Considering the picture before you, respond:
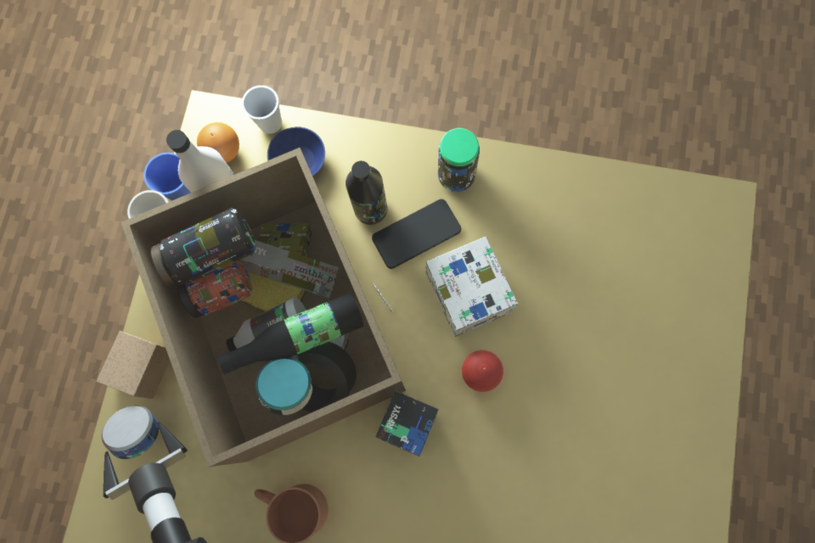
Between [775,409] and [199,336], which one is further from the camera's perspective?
[775,409]

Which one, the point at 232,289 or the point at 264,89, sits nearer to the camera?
the point at 232,289

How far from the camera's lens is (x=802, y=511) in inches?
69.15

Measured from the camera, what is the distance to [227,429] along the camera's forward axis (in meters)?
1.128

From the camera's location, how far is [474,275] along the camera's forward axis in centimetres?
118.4

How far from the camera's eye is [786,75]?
2.036 metres

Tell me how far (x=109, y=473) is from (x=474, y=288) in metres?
0.656

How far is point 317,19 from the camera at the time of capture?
2124 mm

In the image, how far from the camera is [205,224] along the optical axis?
1.063 metres

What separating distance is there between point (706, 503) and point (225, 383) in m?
0.849

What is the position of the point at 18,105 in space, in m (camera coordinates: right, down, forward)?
(-1.168, -0.498, 2.086)

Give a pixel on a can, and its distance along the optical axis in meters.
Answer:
[283,386], 1.068 meters

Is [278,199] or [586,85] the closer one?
[278,199]

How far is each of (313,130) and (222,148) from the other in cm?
18.0

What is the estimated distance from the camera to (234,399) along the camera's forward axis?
4.017 feet

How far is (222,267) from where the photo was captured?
1.089 meters

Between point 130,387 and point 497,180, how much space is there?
743 mm

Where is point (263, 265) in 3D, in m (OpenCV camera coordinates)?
(-0.242, -0.009, 1.169)
